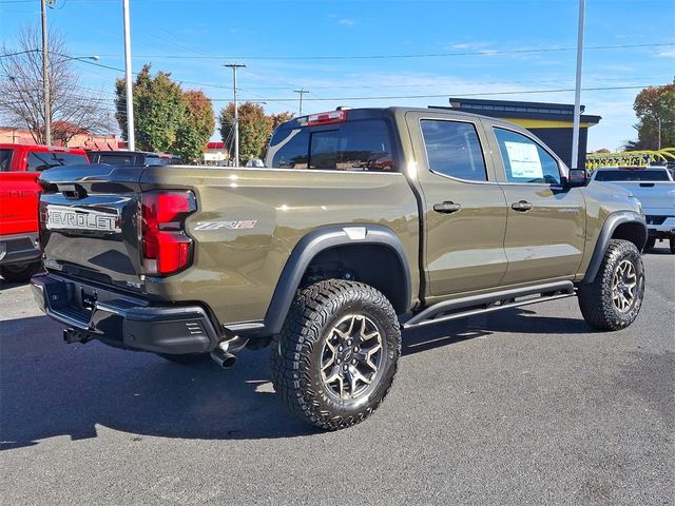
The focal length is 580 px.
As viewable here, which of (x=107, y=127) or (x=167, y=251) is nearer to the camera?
(x=167, y=251)

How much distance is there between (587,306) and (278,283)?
12.3ft

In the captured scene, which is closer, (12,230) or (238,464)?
(238,464)

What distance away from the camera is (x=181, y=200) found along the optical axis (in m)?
2.90

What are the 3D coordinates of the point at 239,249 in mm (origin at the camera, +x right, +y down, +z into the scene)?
(-518, -20, 3061)

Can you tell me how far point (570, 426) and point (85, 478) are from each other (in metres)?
2.81

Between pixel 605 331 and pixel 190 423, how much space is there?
13.8 feet

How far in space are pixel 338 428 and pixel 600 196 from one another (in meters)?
3.57

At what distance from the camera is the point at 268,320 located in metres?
3.24

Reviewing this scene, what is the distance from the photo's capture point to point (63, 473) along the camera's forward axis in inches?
119

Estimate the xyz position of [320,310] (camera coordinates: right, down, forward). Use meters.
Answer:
(-0.10, 0.33, 3.34)

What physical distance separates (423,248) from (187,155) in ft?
139

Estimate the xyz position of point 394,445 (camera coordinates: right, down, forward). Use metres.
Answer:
(0.33, 1.12, 3.34)

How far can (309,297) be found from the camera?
3.40 metres

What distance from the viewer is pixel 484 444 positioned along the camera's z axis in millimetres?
3344

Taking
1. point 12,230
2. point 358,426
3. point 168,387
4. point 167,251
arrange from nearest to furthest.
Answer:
point 167,251 → point 358,426 → point 168,387 → point 12,230

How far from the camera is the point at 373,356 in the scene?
3.72m

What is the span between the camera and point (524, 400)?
4.00 metres

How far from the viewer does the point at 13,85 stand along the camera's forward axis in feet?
97.7

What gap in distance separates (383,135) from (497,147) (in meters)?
1.12

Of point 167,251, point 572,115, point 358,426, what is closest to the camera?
point 167,251

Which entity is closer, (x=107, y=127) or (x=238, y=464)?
(x=238, y=464)

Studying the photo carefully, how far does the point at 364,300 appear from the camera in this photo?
140 inches
